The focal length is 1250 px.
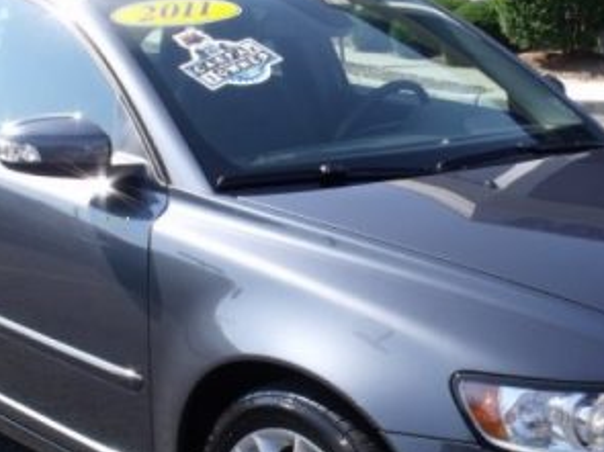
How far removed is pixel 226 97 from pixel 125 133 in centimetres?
29

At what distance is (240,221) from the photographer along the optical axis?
2994mm

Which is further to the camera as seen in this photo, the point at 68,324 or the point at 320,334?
the point at 68,324

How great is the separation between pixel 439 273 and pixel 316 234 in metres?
0.35

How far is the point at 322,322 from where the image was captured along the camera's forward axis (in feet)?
8.83

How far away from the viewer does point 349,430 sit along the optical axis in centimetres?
262

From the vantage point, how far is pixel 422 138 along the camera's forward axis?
11.8ft

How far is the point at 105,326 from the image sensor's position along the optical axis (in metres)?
3.22

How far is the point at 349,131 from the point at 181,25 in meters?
0.58

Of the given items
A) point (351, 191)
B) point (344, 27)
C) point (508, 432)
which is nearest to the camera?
point (508, 432)

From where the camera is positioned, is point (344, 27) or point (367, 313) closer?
point (367, 313)

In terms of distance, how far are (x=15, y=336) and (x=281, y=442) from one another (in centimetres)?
107

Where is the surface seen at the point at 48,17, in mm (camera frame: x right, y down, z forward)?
(-743, -610, 3735)

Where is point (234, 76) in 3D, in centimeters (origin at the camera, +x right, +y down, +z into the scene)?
(-19, -41, 351)

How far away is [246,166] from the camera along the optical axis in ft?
10.6

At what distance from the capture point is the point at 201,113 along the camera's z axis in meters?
3.35

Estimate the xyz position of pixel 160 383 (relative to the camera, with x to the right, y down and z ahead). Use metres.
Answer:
(-0.35, 0.39, 3.06)

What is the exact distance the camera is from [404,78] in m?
3.92

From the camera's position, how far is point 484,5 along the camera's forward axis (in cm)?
1713

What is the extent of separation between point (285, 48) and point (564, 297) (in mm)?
1443

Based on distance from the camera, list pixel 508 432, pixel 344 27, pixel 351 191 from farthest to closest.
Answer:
pixel 344 27 → pixel 351 191 → pixel 508 432

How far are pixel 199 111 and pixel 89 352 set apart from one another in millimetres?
702

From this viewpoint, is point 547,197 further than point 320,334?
Yes
